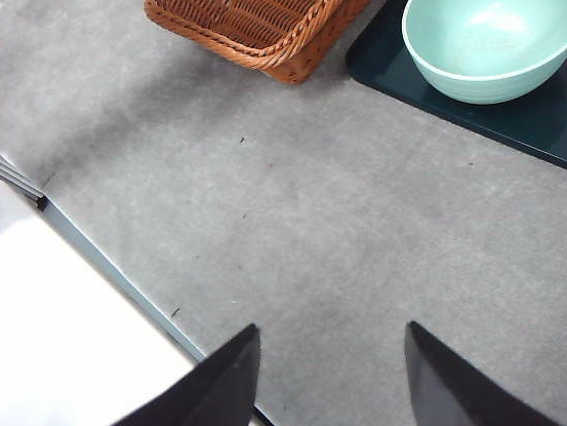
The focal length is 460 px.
<question>Which side would I find the bowl at (494, 39) on relative to my fingers, left or right?</question>
<answer>right</answer>
<question>The bowl at (494, 39) — how far ahead of the fingertips along the approach axis (inches)? Just the number.</question>
<answer>11.6</answer>
<question>Does the hand have to go higher or lower in its camera image to point at the bowl at (494, 39)?</question>
<answer>up</answer>
